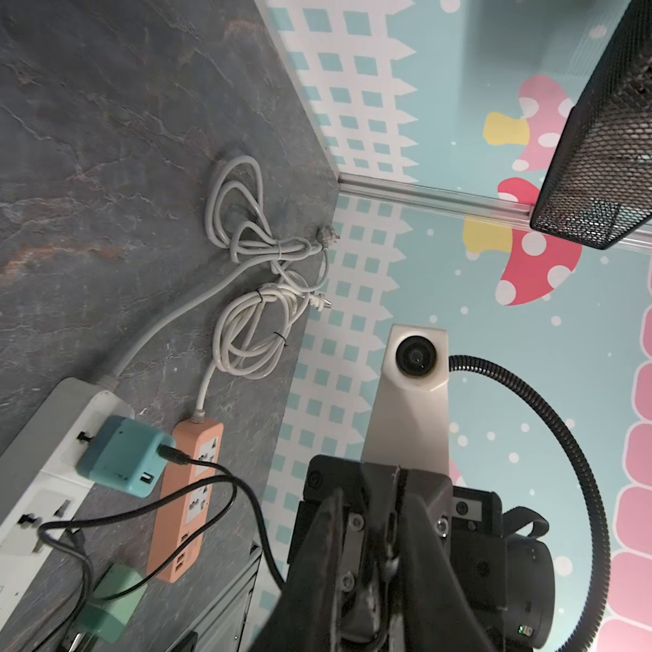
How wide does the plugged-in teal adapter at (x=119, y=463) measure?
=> Approx. 5.2 cm
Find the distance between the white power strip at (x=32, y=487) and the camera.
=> Approx. 22.0 cm
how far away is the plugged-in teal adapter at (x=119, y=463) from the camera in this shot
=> Approx. 24.4 cm
